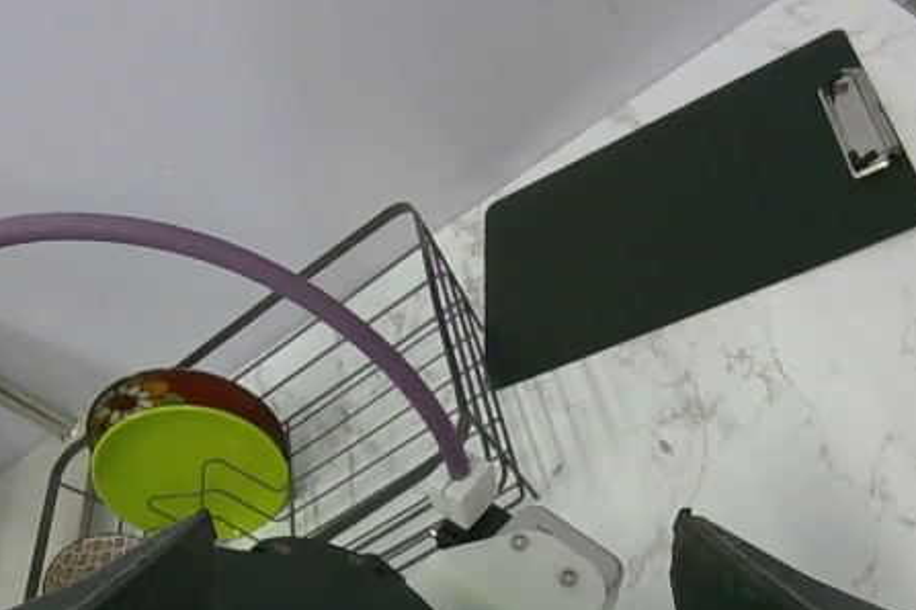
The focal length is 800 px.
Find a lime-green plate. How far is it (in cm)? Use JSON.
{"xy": [171, 463], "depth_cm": 61.5}
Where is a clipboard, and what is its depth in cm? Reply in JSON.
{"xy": [775, 177], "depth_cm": 54.4}
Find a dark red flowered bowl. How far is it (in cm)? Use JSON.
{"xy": [156, 387], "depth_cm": 60.3}
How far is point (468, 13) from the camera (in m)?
0.615
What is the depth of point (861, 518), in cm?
39.9
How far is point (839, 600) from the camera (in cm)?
10.1
